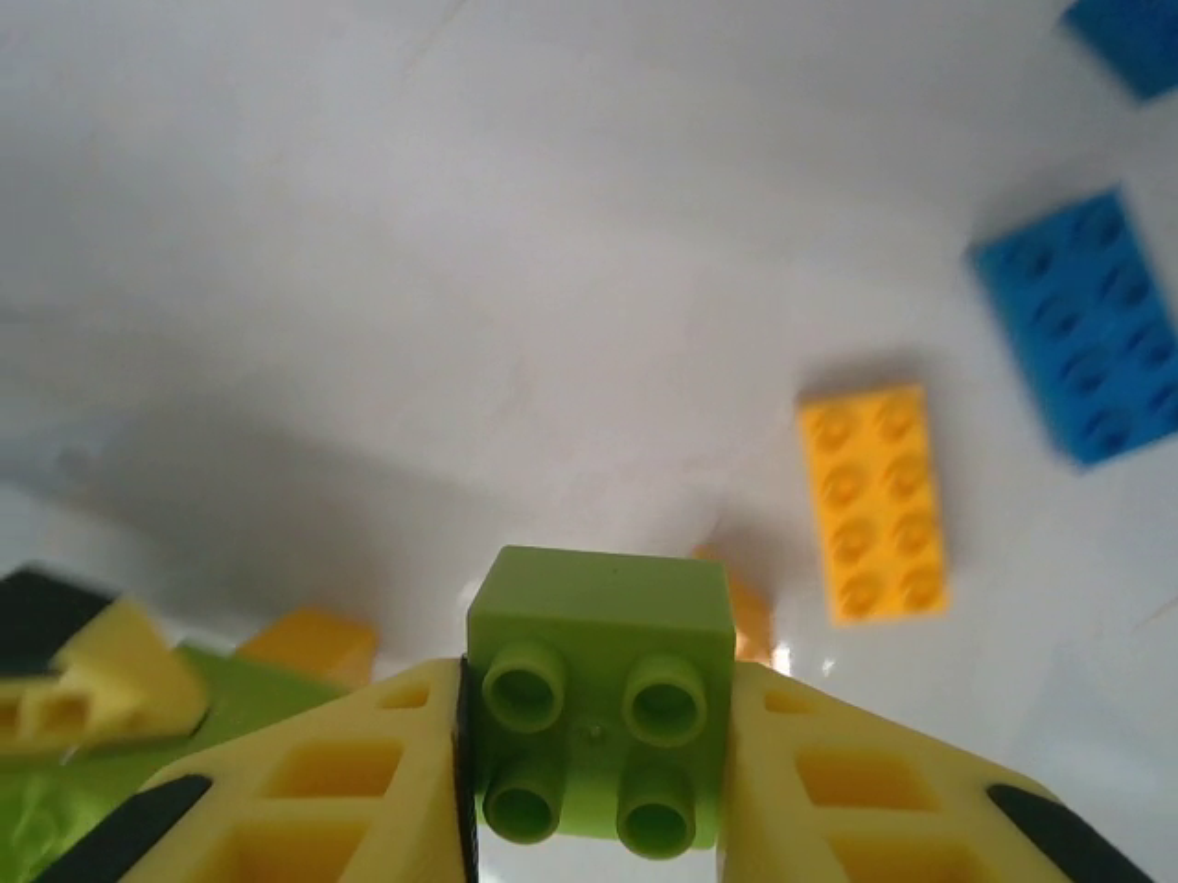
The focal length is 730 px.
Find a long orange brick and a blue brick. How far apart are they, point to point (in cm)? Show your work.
Long orange brick: pixel (875, 503), depth ≈ 19.5 cm
Blue brick: pixel (1086, 322), depth ≈ 17.6 cm
Offset in the image plane ≈ 6.4 cm
Depth offset = 19.5 - 17.6 = 1.9 cm
Straight-line distance = √(offset in the image plane² + depth offset²) = √(6.4² + 1.9²) = 6.7 cm
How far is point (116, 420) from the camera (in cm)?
26.3
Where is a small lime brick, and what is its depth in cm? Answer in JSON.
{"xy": [599, 707], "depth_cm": 8.5}
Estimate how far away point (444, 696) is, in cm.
8.0
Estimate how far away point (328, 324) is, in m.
0.24
